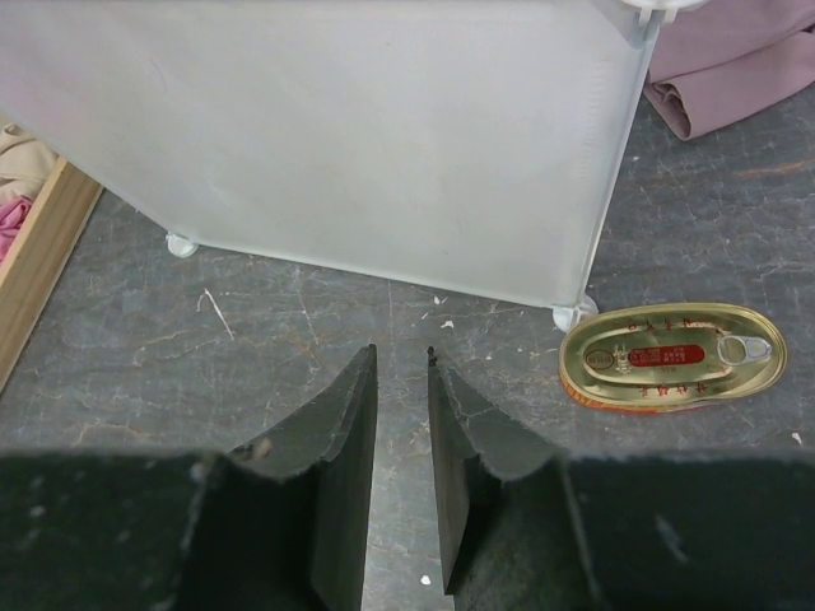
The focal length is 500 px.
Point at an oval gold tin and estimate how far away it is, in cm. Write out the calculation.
Location: (669, 357)
Endpoints: (559, 368), (785, 347)
Apparent size = √((785 - 559)² + (368 - 347)²) = 227 px
Actual size ≈ 14.9 cm
Distance from the camera = focal length · actual size / apparent size = 500 · 14.9 / 227 = 32.8 cm
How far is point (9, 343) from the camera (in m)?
0.52
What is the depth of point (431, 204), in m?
0.30
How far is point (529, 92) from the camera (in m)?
0.19
